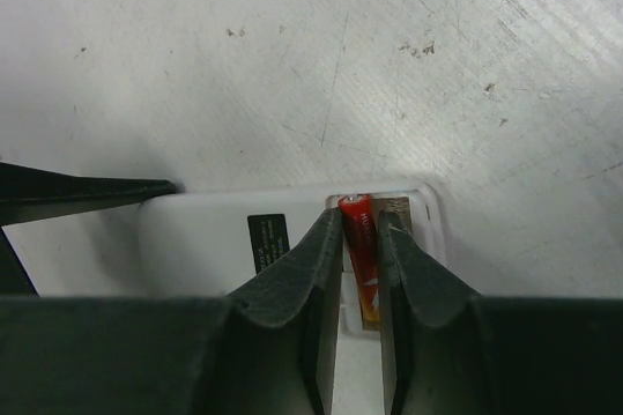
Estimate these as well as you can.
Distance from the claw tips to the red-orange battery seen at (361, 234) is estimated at 0.005 m.
